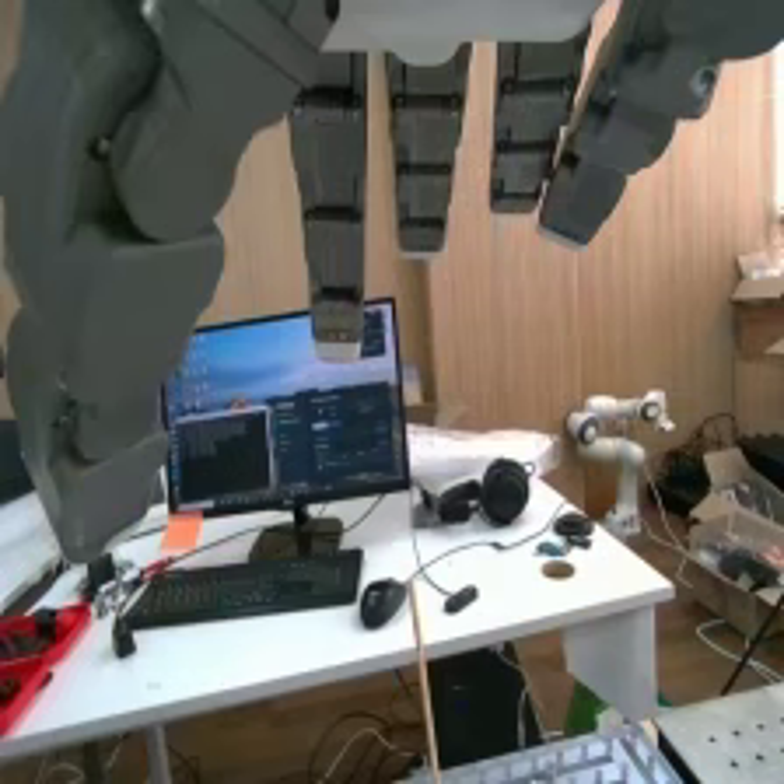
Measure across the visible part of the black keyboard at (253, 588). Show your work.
Real size ≈ 43.7 cm
Edge pixels: (136, 603), (358, 576)
Apparent size = √((358 - 136)² + (603 - 576)²) = 224 px
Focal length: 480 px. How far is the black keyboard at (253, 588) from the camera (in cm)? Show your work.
Depth = focal length × real size / apparent size = 480 × 43.7 / 224 = 93.6 cm
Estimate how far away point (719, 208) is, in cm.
288.1
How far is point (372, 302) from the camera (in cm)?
107.3
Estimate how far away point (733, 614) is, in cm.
196.8
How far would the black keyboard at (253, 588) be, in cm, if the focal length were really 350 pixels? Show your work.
Depth = focal length × real size / apparent size = 350 × 43.7 / 224 = 68.3 cm
